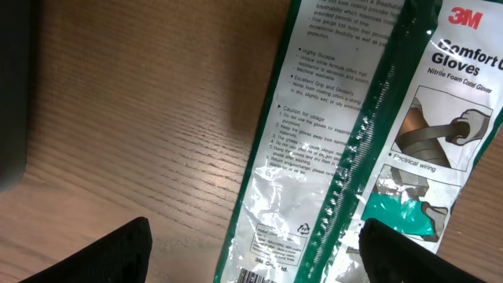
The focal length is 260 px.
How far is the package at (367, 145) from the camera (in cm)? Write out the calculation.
True size ≈ 12.6 cm
Endpoints: (262, 115), (469, 174)
Size in pixels = √((469 - 262)² + (174 - 115)²) = 215 px
Distance from the camera = focal length × true size / size in pixels = 260 × 12.6 / 215 = 15.2 cm
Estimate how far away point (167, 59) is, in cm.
16.0
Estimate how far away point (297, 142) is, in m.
0.153
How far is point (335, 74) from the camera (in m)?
0.141
